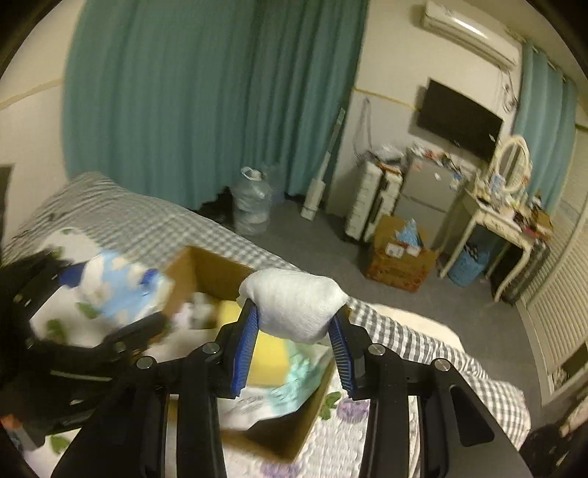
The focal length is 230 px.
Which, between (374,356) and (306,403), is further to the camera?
(306,403)

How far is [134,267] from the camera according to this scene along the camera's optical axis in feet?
0.43

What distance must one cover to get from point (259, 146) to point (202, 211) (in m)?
0.81

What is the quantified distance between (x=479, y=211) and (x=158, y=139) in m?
2.13

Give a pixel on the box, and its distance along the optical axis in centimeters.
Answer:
(205, 268), 29.4 centimeters

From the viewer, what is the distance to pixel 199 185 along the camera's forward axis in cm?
161.2

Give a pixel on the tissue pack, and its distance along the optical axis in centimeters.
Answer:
(125, 290), 12.4 centimeters

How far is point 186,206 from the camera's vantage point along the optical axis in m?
1.56

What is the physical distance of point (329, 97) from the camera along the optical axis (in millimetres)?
1573

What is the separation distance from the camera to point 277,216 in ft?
6.25

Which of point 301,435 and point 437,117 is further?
point 437,117

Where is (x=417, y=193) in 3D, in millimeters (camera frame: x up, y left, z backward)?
(364, -846, -1352)

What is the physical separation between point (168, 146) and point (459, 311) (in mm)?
2275

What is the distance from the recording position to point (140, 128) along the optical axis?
0.90m

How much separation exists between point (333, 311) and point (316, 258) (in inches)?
57.05

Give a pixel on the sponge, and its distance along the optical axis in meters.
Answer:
[268, 355], 0.189 meters

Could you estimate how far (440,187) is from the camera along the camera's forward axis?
1.28m

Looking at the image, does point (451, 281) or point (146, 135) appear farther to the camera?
point (451, 281)

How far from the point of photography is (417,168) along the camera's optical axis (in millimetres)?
1269

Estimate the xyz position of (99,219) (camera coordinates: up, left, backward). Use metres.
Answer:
(0.067, 0.482, -0.406)
